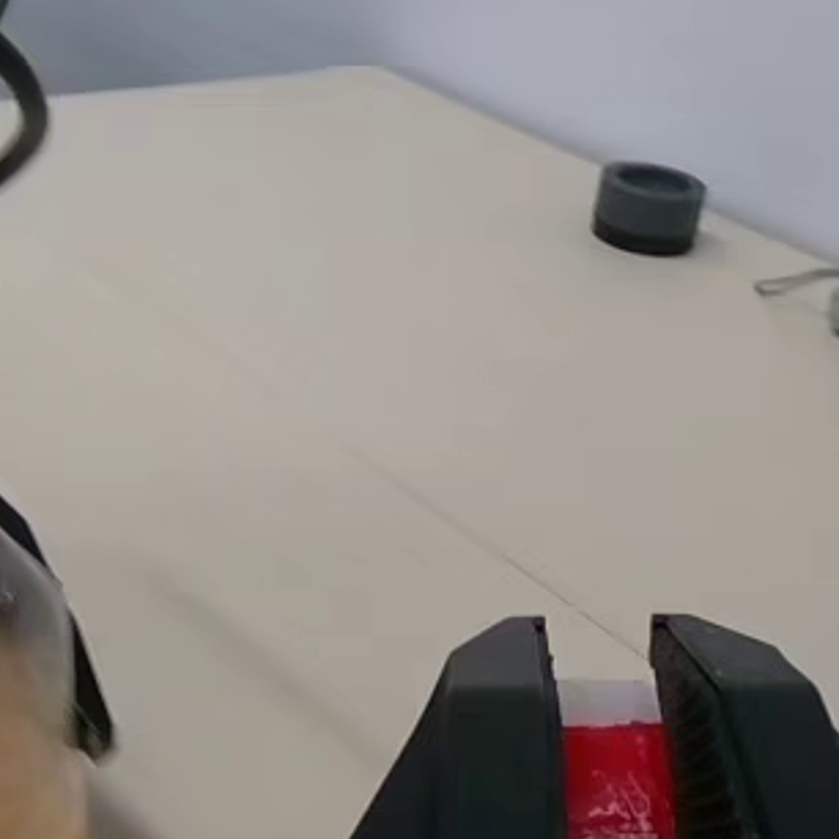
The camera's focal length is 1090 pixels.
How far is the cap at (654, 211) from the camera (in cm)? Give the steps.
Physical size ≈ 6.0 cm
Endpoints: (598, 197), (697, 222)
Size in the image = √((697 - 598)² + (222 - 197)²) = 102 px
Depth = focal length · physical size / size in the image = 1090 · 6.0 / 102 = 64.1 cm
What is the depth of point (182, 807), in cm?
27.9
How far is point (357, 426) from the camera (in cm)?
44.1
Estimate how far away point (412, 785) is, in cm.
7.4
